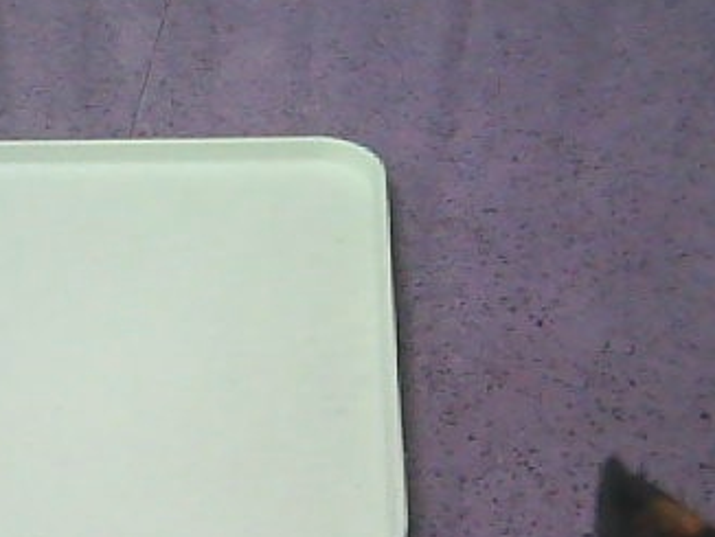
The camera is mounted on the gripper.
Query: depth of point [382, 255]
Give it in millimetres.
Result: 459 millimetres
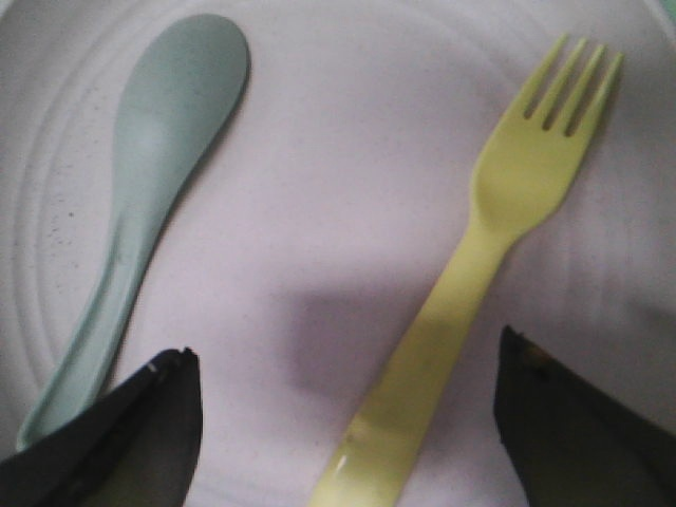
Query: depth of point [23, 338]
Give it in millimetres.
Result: 175 millimetres
